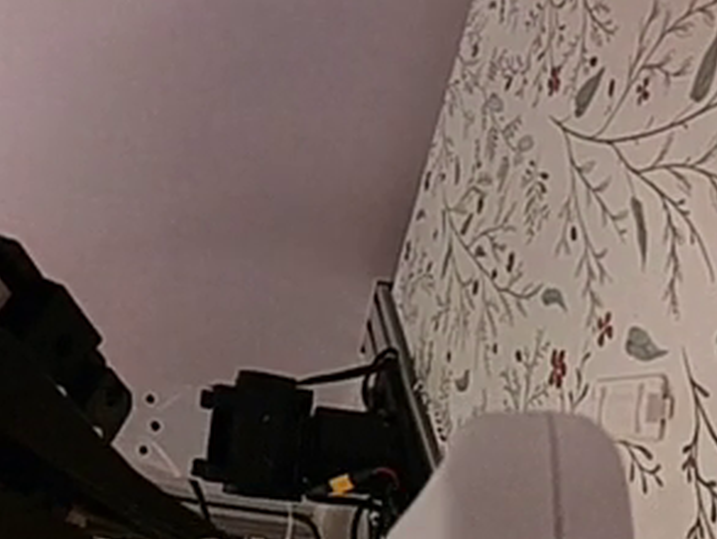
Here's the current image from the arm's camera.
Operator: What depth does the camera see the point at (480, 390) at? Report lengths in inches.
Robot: 18.8 inches
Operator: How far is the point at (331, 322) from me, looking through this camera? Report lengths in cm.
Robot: 81.2 centimeters
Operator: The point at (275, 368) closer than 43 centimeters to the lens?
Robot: No
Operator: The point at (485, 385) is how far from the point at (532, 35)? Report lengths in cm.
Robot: 21.3 centimeters
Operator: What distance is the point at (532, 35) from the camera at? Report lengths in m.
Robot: 0.490 meters
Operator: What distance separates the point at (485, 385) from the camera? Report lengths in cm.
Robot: 47.5 centimeters
